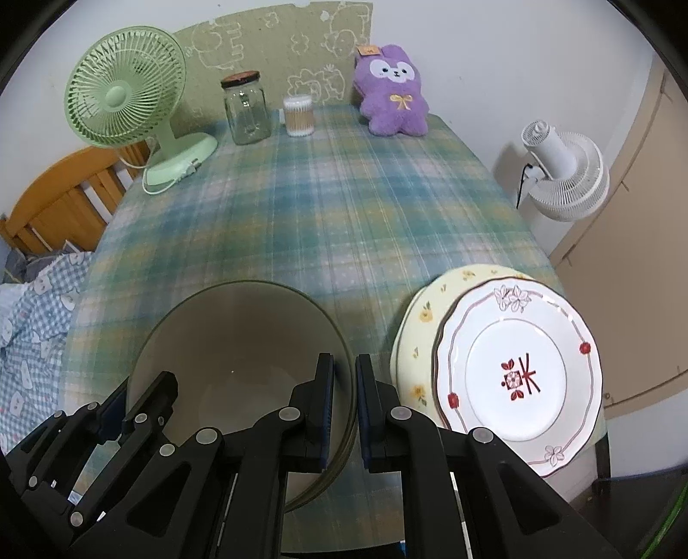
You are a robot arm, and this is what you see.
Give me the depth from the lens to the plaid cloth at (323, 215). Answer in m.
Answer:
Roughly 0.315 m
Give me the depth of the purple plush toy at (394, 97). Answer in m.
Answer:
Roughly 0.375 m
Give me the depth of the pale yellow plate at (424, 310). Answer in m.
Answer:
Roughly 0.204 m
